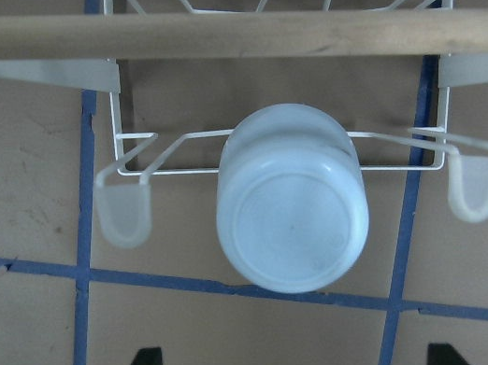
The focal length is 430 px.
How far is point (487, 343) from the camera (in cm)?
33.9
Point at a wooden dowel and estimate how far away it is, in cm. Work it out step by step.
Location: (344, 33)
Endpoints: (257, 14), (258, 56)
Span in the image = √((258 - 257)² + (56 - 14)²) = 42 px
Actual span ≈ 1.2 cm
Distance = focal length × actual span / span in the image = 430 × 1.2 / 42 = 12.3 cm
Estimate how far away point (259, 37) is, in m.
0.133
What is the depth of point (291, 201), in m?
0.157
